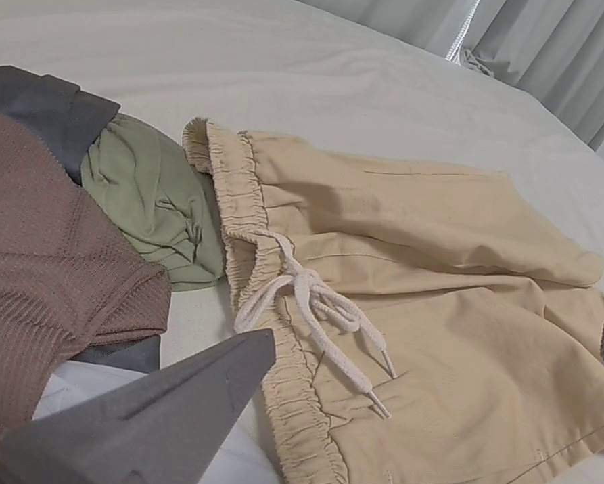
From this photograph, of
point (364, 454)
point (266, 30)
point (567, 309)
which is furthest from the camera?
point (266, 30)

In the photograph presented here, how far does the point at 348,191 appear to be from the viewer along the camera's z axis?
240 millimetres

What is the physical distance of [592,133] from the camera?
1.506m

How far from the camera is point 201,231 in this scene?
23.8 centimetres

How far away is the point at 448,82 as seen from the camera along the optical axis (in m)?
0.854

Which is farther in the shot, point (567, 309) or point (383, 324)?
point (567, 309)

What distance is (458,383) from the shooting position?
0.784 feet

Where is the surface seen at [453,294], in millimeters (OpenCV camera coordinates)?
(124, 48, 281)

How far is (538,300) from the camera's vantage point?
29.2cm

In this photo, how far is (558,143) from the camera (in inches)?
32.90

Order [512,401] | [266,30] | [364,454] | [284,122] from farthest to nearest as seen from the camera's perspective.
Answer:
[266,30] > [284,122] > [512,401] > [364,454]

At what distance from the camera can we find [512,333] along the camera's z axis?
25.9 centimetres

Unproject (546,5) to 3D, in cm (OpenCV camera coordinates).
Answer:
(93.4, -94.0, 95.1)

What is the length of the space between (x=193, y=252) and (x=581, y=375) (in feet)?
0.990

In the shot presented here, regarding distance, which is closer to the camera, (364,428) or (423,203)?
(364,428)

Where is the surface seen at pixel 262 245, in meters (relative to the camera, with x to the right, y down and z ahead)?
(-0.024, 0.002, 0.223)

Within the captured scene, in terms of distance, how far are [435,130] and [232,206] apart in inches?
17.51

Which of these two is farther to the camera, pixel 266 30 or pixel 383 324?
pixel 266 30

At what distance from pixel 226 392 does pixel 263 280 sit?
13.9 centimetres

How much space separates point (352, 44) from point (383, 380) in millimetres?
799

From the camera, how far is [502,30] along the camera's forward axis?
105.9cm

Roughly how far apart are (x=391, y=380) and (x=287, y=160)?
16.1cm

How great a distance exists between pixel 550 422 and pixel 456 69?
1178mm
